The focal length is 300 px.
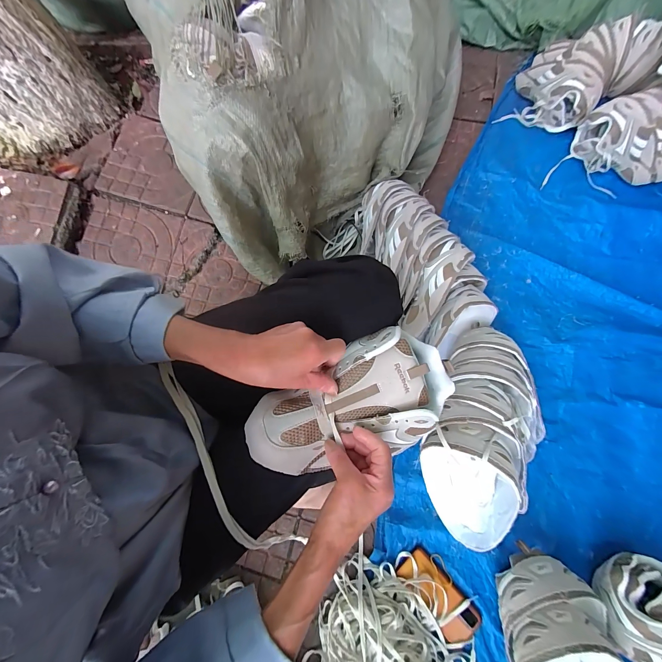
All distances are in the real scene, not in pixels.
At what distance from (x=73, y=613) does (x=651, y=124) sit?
1223 mm

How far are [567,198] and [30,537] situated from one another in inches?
44.83

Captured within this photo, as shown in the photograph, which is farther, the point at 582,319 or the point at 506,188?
the point at 506,188

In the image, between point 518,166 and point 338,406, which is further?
point 518,166

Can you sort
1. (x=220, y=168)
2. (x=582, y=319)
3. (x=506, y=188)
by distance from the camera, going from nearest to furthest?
1. (x=220, y=168)
2. (x=582, y=319)
3. (x=506, y=188)

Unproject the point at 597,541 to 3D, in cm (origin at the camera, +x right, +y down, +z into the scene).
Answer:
(52.9, 41.9, 59.3)

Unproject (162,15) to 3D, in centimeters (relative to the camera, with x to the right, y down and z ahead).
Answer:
(-35.0, -65.4, 61.9)

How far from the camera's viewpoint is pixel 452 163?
85.9 centimetres

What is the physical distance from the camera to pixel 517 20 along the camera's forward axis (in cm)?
97.8

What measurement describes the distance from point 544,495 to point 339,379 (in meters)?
0.591

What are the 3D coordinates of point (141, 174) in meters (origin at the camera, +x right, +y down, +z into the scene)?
(-0.519, -0.429, 0.819)

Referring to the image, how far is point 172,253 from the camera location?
805 mm

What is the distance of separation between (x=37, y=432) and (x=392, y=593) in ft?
2.093

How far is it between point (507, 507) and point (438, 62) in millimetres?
938

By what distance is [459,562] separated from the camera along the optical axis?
595 millimetres

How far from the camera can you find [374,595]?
0.567 metres

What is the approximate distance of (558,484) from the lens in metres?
0.626

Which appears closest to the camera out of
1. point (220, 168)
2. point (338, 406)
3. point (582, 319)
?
point (338, 406)

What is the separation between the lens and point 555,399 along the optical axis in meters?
0.684

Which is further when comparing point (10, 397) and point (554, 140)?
point (554, 140)

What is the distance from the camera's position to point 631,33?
2.478 feet

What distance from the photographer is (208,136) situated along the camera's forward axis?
0.515 metres

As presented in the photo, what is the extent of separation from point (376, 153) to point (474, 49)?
72.8 centimetres
